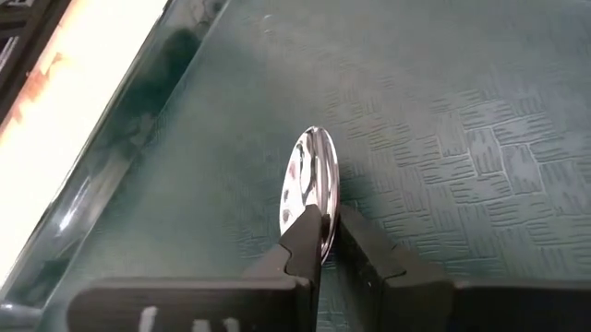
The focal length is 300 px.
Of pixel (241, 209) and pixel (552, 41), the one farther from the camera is pixel (241, 209).
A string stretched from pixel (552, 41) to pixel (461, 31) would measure 2.7 centimeters.
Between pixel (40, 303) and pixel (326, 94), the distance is 23.4 centimeters.
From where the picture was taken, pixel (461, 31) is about 10.7 centimeters away.
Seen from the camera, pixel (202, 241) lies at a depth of 14.6 centimeters.
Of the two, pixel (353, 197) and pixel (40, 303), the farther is pixel (40, 303).
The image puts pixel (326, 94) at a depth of 12.9 centimeters.
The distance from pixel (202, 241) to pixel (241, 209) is 2.7 centimeters.
